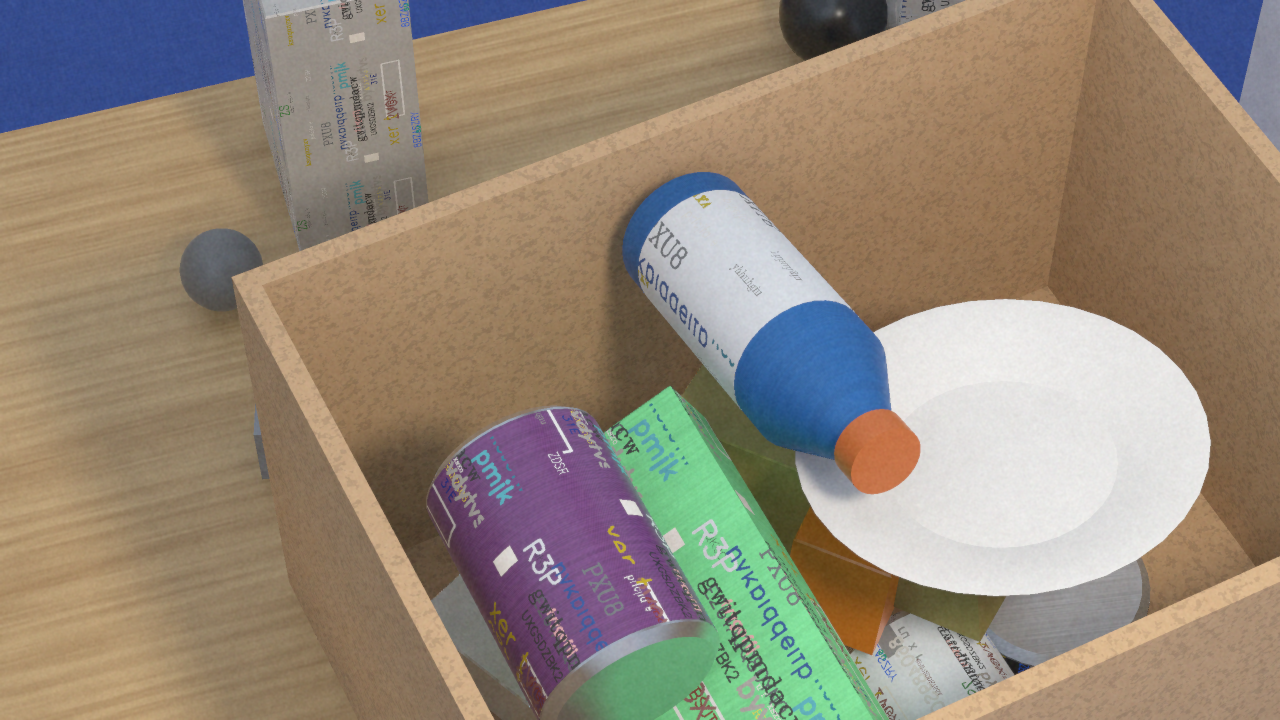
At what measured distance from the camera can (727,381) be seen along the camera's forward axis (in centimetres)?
113.8

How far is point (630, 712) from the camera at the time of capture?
3.583 feet

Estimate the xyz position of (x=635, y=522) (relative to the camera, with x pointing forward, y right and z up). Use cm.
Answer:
(108.6, -0.2, -6.0)

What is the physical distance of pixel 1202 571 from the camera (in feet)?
4.301

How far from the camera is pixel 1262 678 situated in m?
1.111

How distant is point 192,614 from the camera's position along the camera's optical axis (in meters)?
1.304

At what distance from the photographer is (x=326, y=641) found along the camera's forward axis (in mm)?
1272

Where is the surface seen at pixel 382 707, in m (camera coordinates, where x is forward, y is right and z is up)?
(1.191, -0.105, -0.142)

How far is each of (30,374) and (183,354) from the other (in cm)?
7.2

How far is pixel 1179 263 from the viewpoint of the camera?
127.1 centimetres

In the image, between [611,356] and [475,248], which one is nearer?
[475,248]

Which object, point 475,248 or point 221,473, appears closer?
point 475,248

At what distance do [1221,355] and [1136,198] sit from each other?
7.9 cm

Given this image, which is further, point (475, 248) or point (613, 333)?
point (613, 333)

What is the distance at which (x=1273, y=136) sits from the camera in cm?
175.5

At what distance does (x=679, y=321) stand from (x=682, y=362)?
146 mm

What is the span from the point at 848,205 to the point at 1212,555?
231 mm

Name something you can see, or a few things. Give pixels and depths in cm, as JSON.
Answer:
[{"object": "plate", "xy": [1022, 451], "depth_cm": 115.4}, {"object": "can", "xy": [570, 569], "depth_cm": 106.5}]
